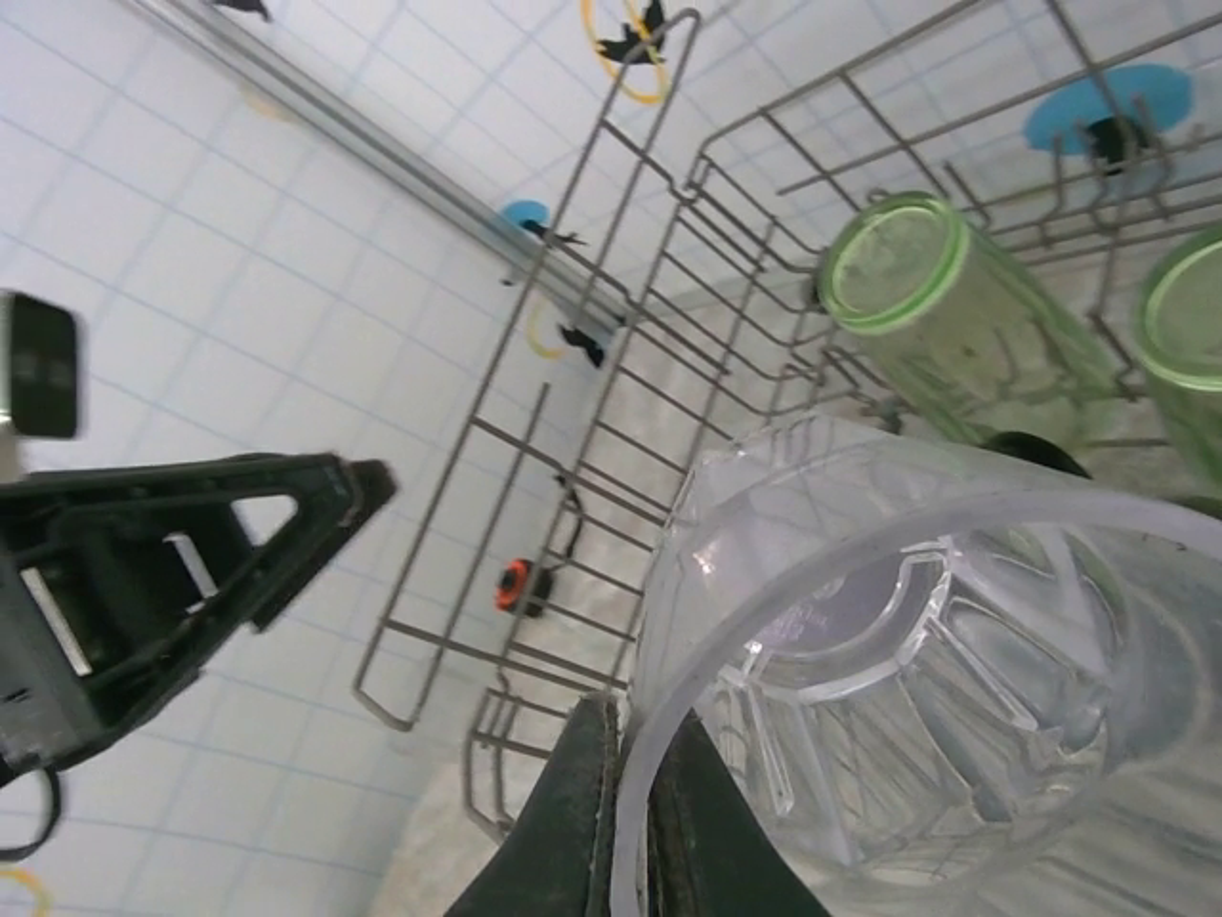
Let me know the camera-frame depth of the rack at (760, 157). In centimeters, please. around 59.2 cm
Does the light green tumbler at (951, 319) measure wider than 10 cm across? no
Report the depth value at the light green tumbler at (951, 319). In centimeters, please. around 28.8 cm
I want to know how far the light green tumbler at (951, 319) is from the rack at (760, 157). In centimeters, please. around 35.7 cm
